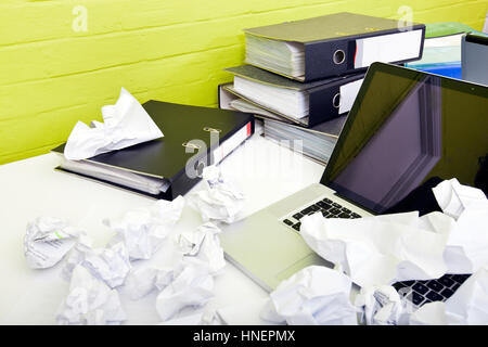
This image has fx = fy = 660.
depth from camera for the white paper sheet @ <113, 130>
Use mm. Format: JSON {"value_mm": 1220}
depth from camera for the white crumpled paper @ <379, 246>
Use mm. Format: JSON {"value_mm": 993}
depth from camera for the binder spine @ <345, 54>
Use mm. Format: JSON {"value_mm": 1309}
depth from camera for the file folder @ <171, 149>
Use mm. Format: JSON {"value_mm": 1227}
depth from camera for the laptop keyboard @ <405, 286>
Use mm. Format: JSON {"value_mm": 966}
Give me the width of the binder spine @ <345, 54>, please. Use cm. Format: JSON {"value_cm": 7.0}
